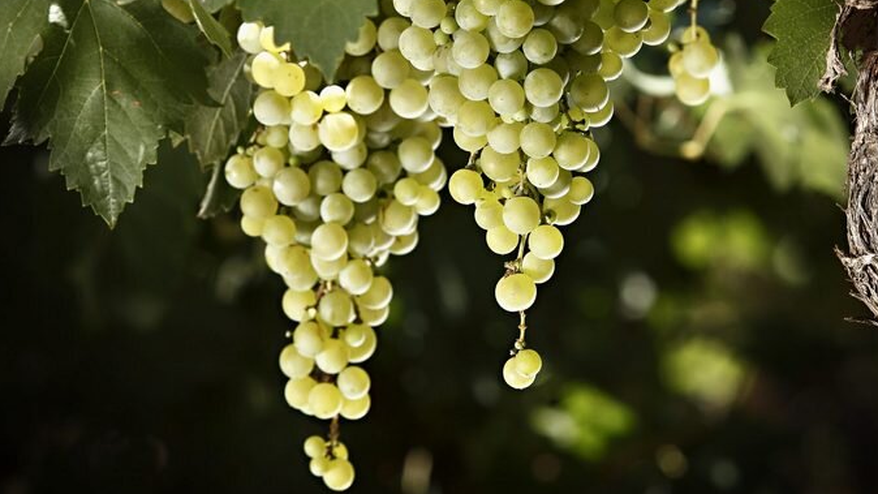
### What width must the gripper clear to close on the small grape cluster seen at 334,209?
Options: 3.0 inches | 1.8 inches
3.0 inches

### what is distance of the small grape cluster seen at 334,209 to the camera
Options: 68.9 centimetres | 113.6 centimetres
68.9 centimetres

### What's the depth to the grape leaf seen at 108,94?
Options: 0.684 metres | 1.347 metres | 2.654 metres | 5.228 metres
0.684 metres

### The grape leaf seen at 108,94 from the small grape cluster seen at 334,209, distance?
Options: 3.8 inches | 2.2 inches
3.8 inches

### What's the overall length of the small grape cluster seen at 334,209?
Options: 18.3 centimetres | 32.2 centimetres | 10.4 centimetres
18.3 centimetres

